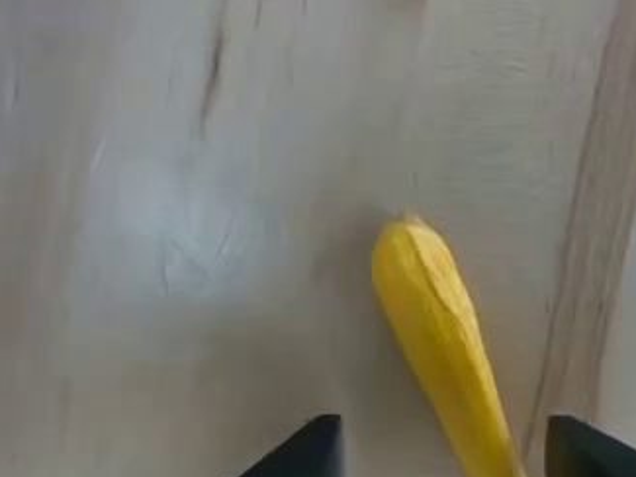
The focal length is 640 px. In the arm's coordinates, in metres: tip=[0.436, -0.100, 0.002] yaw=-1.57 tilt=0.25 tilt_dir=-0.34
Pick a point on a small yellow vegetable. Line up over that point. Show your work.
Small yellow vegetable: pixel (456, 391)
Going straight down, the gripper lands at: (463, 442)
Error right in the image ~ -0.001 m
Error up in the image ~ 0.009 m
Image right, in the arm's axes = (cos(yaw), sin(yaw)) = (cos(-1.57), sin(-1.57)) = (0.001, -1.000)
Image up, in the arm's axes = (-sin(yaw), cos(yaw)) = (1.000, 0.001)
Move = error right * image right + error up * image up = -0.001 * (0.001, -1.000) + 0.009 * (1.000, 0.001) = (0.009, 0.001) m
Target = tip + move = (0.436, -0.100) + (0.009, 0.001) = (0.445, -0.099) m
Length of the move = sqrt(0.009**2 + 0.001**2) = 0.009 m
Already lined up (within 0.02 m)? 0.009 < 0.02, so yes
